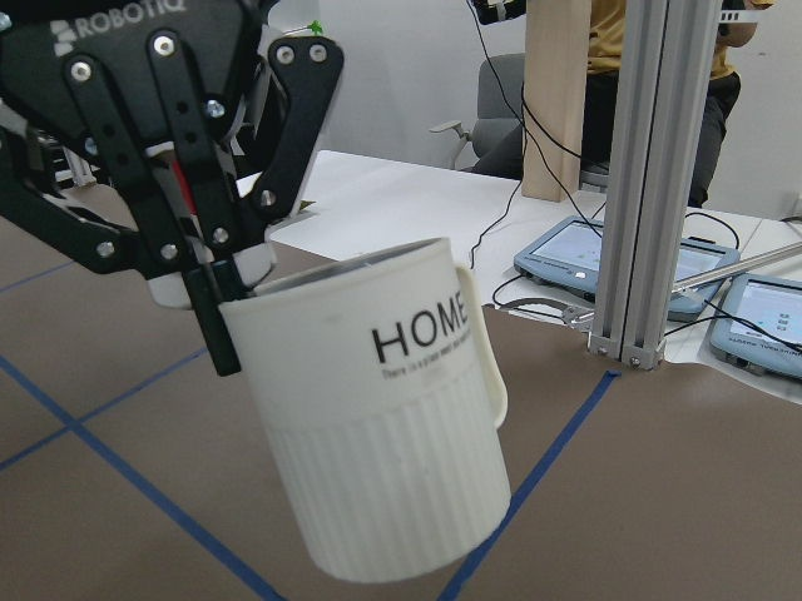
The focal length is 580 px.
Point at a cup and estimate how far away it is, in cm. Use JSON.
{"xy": [389, 415], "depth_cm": 19.6}
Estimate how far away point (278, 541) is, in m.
0.431
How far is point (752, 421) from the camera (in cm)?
49.7
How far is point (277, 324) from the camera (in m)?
0.191
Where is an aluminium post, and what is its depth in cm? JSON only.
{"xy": [659, 175], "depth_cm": 47.8}
